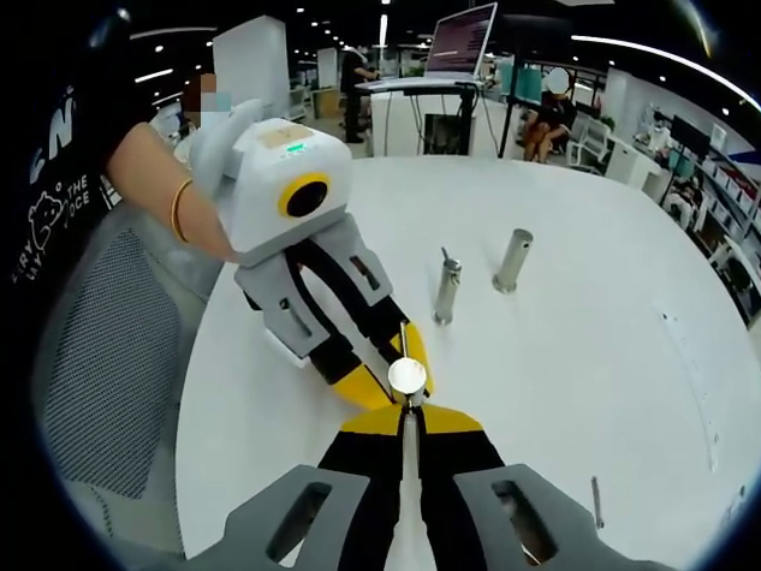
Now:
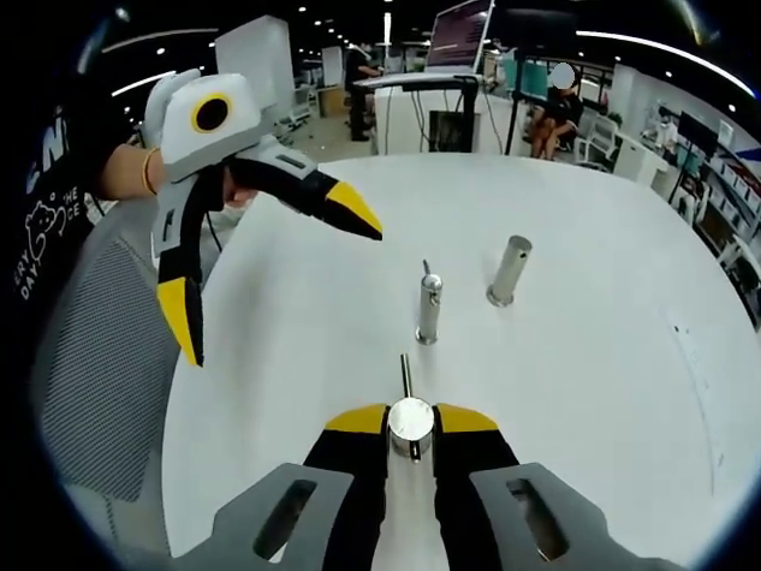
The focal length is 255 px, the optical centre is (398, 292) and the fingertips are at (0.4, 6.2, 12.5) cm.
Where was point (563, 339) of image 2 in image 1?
[562, 323]
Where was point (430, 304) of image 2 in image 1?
[452, 284]
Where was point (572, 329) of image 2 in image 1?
[571, 315]
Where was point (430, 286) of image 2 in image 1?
[452, 267]
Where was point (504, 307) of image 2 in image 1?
[508, 293]
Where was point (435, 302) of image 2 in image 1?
[456, 282]
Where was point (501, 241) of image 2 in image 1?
[505, 233]
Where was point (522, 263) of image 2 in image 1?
[524, 254]
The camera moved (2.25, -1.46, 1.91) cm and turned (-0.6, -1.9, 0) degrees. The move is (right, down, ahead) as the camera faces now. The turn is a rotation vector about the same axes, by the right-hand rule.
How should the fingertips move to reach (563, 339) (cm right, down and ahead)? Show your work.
In image 1: (562, 323)
Lens distortion: too large to triangulate
Depth by eye ≈ 19.2 cm
Right of the camera ≈ 14.8 cm
Down from the camera ≈ 4.3 cm
Offset = (right, down, depth) − fingertips = (14.8, 4.3, 19.2) − (0.4, 6.2, 12.5) = (14.4, -1.9, 6.7) cm
Is that point where the fingertips would close? no
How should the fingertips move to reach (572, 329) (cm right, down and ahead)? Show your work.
In image 1: (571, 315)
Lens distortion: too large to triangulate
Depth by eye ≈ 19.7 cm
Right of the camera ≈ 16.3 cm
Down from the camera ≈ 3.6 cm
Offset = (right, down, depth) − fingertips = (16.3, 3.6, 19.7) − (0.4, 6.2, 12.5) = (15.9, -2.6, 7.2) cm
Is that point where the fingertips would close? no
